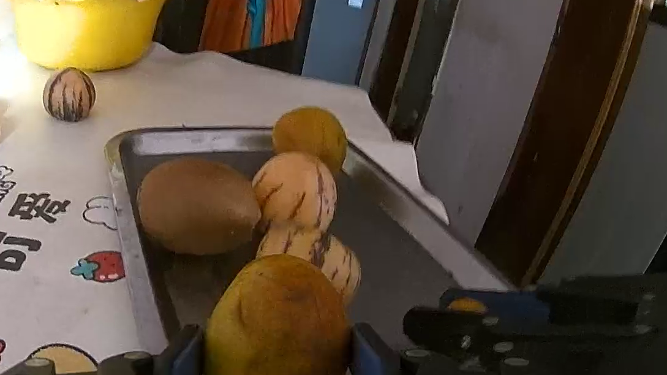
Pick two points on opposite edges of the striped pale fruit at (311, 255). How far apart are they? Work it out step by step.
Real size ≈ 4.7 cm
Edge pixels: (267, 232), (360, 280)
Size in the image = √((360 - 267)² + (280 - 232)²) = 105 px
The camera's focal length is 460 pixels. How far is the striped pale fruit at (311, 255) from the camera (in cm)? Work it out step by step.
Depth = focal length × real size / size in the image = 460 × 4.7 / 105 = 20.6 cm
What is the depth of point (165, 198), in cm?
21.8
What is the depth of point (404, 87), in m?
2.347
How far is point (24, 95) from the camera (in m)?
0.391
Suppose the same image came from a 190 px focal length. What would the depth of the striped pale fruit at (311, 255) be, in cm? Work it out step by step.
Depth = focal length × real size / size in the image = 190 × 4.7 / 105 = 8.5 cm
